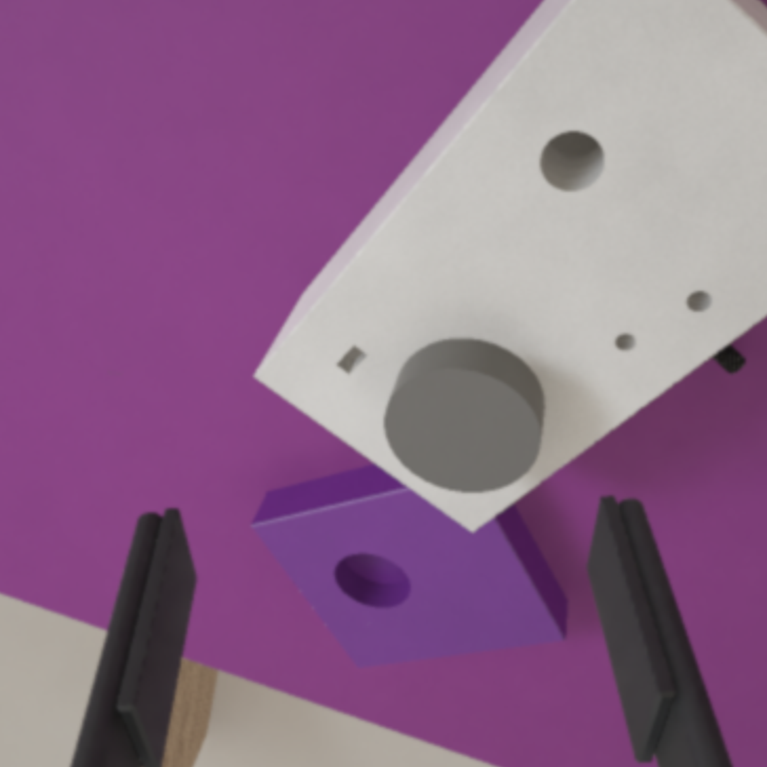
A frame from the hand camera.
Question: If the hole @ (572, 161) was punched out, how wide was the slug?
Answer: 13 millimetres

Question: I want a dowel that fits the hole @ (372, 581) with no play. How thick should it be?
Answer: 27 millimetres

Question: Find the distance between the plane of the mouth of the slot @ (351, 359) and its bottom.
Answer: 6 millimetres

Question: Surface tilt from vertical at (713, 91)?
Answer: 90 degrees

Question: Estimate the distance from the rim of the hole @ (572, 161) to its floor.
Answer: 19 millimetres

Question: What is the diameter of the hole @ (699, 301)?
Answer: 5 millimetres

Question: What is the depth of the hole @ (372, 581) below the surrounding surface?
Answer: 11 millimetres

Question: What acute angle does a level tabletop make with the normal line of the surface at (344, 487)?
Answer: 0 degrees

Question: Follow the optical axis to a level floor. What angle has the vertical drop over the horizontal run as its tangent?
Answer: 52 degrees

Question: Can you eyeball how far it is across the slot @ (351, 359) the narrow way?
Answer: 4 millimetres

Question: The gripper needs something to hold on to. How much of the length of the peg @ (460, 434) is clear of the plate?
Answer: 13 millimetres

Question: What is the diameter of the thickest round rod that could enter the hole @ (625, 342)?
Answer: 5 millimetres

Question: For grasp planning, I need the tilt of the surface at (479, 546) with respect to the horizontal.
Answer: 0 degrees

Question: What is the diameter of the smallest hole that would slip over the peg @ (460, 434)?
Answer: 37 millimetres

